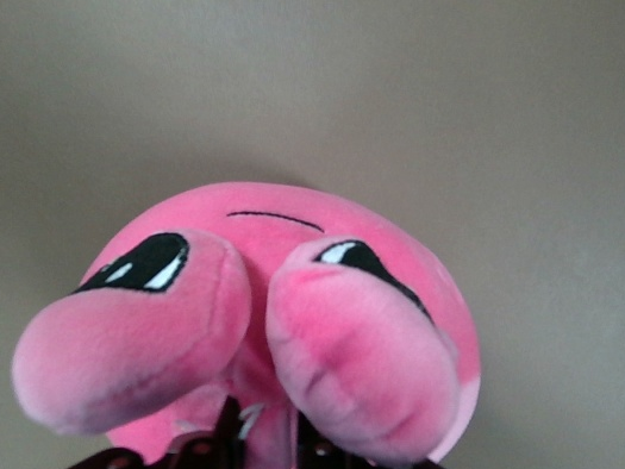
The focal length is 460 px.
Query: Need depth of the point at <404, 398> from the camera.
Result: Approx. 10.9 cm
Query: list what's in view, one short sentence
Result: A pink plush toy with black-and-white eye shapes is in front of a plain grey-brown surface, with dark gripper parts at the bottom edge.
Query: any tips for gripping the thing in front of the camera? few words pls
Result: Squeeze gently, it's soft and deformable.
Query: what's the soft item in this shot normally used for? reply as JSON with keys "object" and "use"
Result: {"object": "plush toy", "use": "playing, cuddling or decoration"}
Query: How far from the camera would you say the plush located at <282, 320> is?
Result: Approx. 12.6 cm
